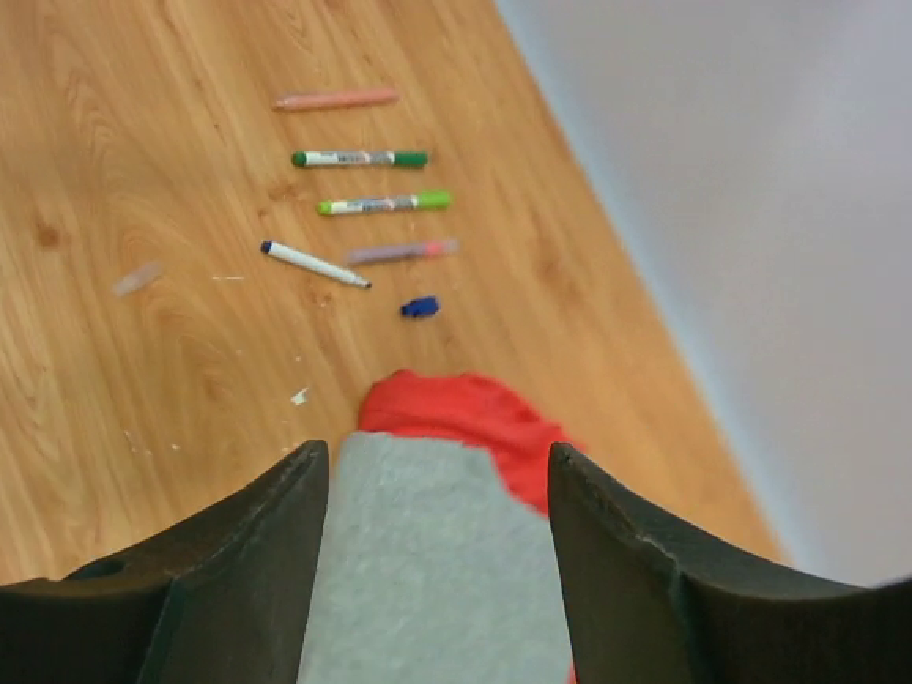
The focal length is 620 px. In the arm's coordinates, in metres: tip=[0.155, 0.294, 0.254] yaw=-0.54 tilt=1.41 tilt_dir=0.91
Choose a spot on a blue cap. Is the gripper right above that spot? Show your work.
Blue cap: at (419, 306)
Going straight down, the gripper lands at: (151, 589)
Offset right in the picture ~ 0.148 m
Offset up in the picture ~ 0.229 m
Picture right, in the arm's axes = (cos(yaw), sin(yaw)) = (cos(-0.54), sin(-0.54)) = (0.858, -0.514)
Picture up, in the arm's axes = (-sin(yaw), cos(yaw)) = (0.514, 0.858)
Move = offset right * picture right + offset up * picture up = 0.148 * (0.858, -0.514) + 0.229 * (0.514, 0.858) = (0.245, 0.120) m
New position = tip + move = (0.155, 0.294) + (0.245, 0.120) = (0.400, 0.414) m
Distance to move = sqrt(0.245**2 + 0.120**2) = 0.273 m
Lined up (within 0.02 m)? 0.273 >= 0.02, so no
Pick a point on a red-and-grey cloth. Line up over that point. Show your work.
Red-and-grey cloth: at (416, 615)
Going straight down, the gripper lands at: (151, 589)
Offset right in the picture ~ 0.138 m
Offset up in the picture ~ -0.005 m
Picture right, in the arm's axes = (cos(yaw), sin(yaw)) = (cos(-0.54), sin(-0.54)) = (0.858, -0.514)
Picture up, in the arm's axes = (-sin(yaw), cos(yaw)) = (0.514, 0.858)
Move = offset right * picture right + offset up * picture up = 0.138 * (0.858, -0.514) + (-0.005) * (0.514, 0.858) = (0.116, -0.075) m
New position = tip + move = (0.155, 0.294) + (0.116, -0.075) = (0.271, 0.219) m
Distance to move = sqrt(0.116**2 + (-0.075)**2) = 0.138 m
Already lined up (within 0.02 m)? 0.138 >= 0.02, so no
